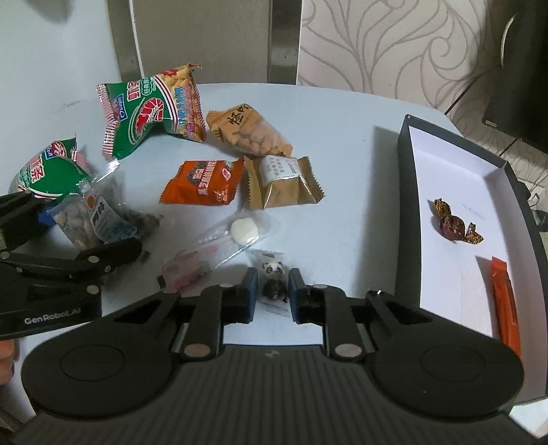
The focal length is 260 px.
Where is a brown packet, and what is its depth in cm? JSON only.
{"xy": [280, 181], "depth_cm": 19.6}
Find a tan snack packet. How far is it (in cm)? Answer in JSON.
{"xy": [240, 125], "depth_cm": 23.2}
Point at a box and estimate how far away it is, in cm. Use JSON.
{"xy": [444, 275], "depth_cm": 17.5}
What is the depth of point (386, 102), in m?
0.380
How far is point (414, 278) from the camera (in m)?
0.138
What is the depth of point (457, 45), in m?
0.364
